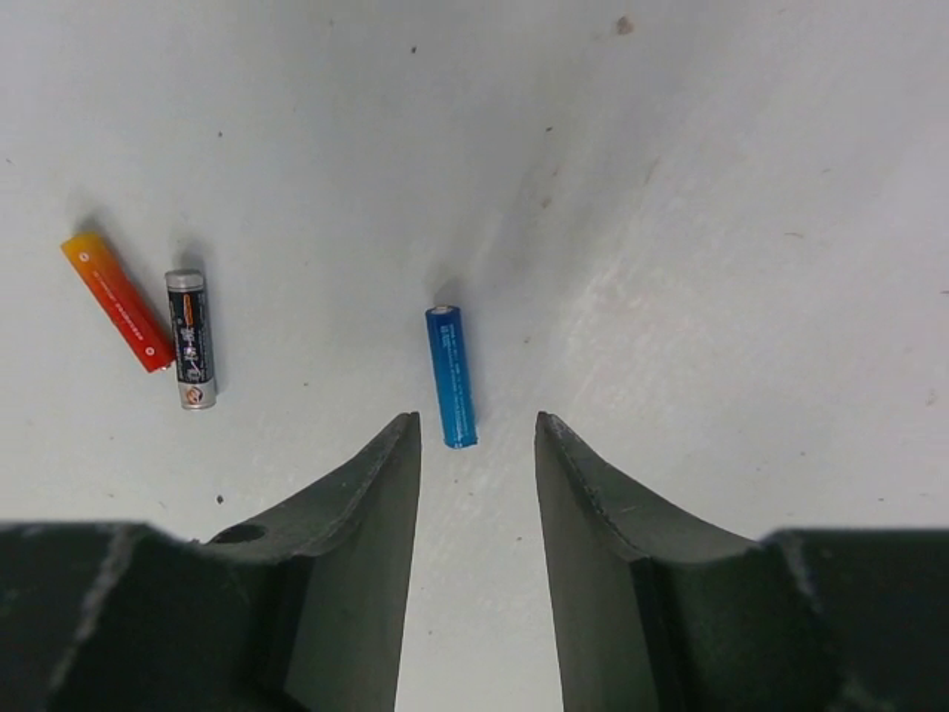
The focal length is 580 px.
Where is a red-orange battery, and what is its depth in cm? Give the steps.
Position in the image: (86, 251)
Opposite edges: (76, 236), (166, 365)
Size in pixels = √((166 − 76)² + (365 − 236)²) = 157 px
Physical size ≈ 4.3 cm
Depth = focal length × physical size ÷ size in pixels = 580 × 4.3 ÷ 157 = 15.9 cm
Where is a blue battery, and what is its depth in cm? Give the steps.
Position in the image: (447, 340)
Opposite edges: (442, 305), (462, 446)
Size in pixels = √((462 − 442)² + (446 − 305)²) = 142 px
Physical size ≈ 4.5 cm
Depth = focal length × physical size ÷ size in pixels = 580 × 4.5 ÷ 142 = 18.4 cm
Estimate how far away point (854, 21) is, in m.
0.146
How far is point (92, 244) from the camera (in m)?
0.162
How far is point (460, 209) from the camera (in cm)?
16.3
